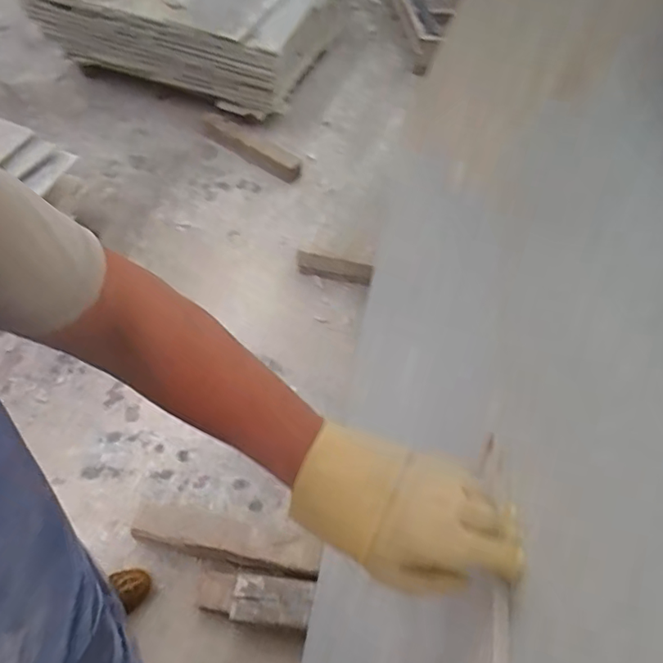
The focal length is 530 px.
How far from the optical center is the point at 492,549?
1.277 ft

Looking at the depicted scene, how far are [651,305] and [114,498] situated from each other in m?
1.29

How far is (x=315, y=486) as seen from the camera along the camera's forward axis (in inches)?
16.64

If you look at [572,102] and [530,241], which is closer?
[572,102]

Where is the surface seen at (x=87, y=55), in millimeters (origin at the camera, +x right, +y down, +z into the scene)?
(-818, -928, 1780)

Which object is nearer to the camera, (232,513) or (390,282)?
(232,513)

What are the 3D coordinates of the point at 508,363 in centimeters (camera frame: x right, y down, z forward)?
(49.8, 8.9, 148.9)

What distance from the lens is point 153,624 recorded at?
1.14 metres

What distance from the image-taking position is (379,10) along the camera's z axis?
5.681ft

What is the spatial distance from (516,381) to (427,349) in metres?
0.26

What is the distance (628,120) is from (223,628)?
1.20 meters

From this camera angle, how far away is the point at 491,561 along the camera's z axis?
38.8 cm

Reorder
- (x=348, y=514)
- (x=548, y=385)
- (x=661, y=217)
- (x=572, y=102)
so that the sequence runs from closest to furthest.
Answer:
(x=348, y=514), (x=572, y=102), (x=661, y=217), (x=548, y=385)

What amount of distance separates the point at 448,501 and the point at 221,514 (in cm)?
99.3

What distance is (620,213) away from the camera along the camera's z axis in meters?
1.00

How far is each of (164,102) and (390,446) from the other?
176.8 centimetres

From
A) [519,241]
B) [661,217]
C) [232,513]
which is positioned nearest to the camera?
[661,217]

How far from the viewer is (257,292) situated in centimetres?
160.1

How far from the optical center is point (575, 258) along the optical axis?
3.836 feet

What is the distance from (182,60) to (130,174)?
1.319ft

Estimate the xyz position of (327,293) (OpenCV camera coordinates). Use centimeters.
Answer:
(-1.1, -11.4, 158.6)

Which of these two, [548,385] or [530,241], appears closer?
[530,241]

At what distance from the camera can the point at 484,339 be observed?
4.925 ft
